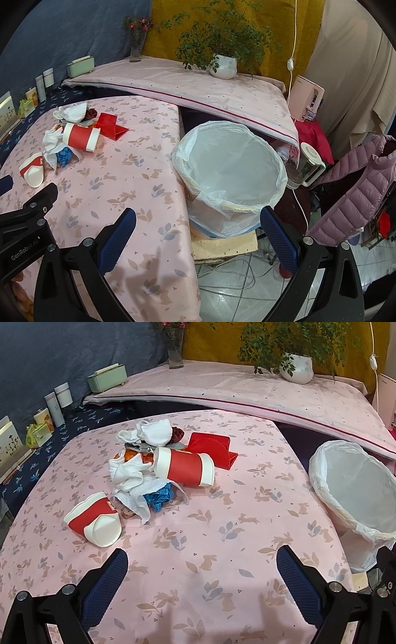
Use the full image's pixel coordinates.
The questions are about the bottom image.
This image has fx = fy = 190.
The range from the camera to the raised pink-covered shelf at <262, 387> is 62 cm.
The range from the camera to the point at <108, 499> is 29 cm.
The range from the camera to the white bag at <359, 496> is 37 cm.
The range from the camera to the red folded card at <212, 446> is 34 cm.
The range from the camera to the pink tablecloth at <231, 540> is 24 cm.
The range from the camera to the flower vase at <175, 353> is 102 cm.
